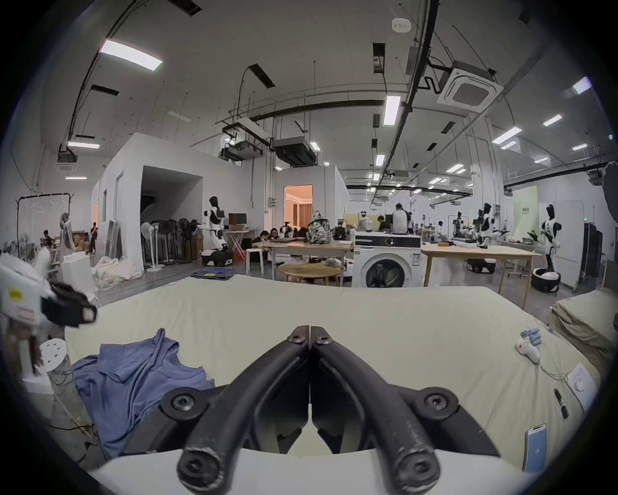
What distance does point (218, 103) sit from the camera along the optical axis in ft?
14.749

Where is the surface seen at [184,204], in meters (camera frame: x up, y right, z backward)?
(1.338, -3.859, -4.740)

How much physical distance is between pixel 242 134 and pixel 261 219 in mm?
3144

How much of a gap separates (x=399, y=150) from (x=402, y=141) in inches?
26.39

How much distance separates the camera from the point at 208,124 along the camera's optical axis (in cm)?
546.8

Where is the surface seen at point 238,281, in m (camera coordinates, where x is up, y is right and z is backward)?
(-0.215, -0.446, -1.095)

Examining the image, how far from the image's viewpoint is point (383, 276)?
151.2 centimetres

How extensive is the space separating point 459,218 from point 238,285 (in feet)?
23.163

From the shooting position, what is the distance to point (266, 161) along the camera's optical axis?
608.8 centimetres

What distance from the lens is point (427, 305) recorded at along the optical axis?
0.734 meters

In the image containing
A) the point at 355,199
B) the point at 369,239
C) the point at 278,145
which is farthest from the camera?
the point at 355,199

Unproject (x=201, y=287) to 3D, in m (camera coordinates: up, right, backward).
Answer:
(-0.229, -0.614, -0.917)

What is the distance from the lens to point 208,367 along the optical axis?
1.215 feet

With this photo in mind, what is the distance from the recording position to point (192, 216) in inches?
184.30

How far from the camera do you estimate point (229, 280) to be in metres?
1.093

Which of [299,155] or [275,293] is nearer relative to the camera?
[275,293]

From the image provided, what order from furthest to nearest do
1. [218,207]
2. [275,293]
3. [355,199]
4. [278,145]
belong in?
[355,199]
[278,145]
[218,207]
[275,293]

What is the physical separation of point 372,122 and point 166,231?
26.562ft

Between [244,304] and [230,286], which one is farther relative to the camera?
[230,286]

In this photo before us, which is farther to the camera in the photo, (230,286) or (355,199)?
(355,199)

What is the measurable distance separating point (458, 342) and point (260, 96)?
699.4cm

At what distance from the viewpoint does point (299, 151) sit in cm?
527.2

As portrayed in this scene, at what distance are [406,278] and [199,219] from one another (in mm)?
5200
